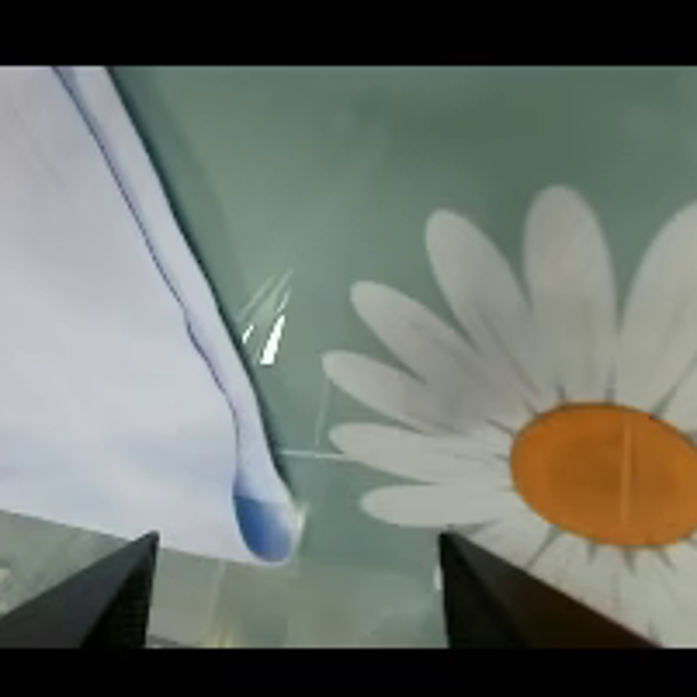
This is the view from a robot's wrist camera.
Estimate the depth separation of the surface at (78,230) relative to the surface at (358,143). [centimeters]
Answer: 3.7
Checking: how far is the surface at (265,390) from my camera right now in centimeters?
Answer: 18.1
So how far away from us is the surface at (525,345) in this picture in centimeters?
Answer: 14.6
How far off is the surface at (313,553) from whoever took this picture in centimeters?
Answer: 21.6
